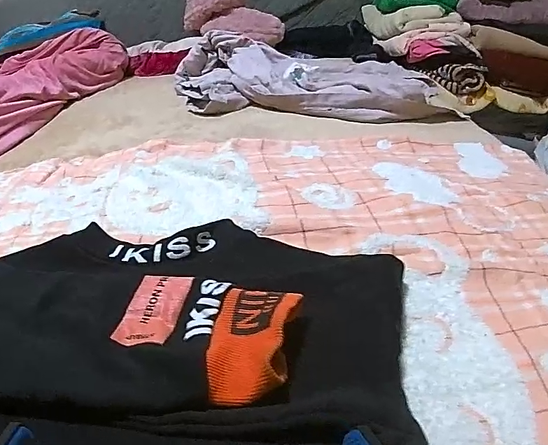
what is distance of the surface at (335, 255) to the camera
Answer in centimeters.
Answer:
36.9 cm
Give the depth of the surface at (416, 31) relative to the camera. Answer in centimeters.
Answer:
148.5 cm
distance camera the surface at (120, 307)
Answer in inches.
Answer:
11.3 in
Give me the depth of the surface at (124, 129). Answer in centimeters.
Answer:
84.4 cm
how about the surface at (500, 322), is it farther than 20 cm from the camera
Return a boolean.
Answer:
true
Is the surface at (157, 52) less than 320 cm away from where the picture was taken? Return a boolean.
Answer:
true
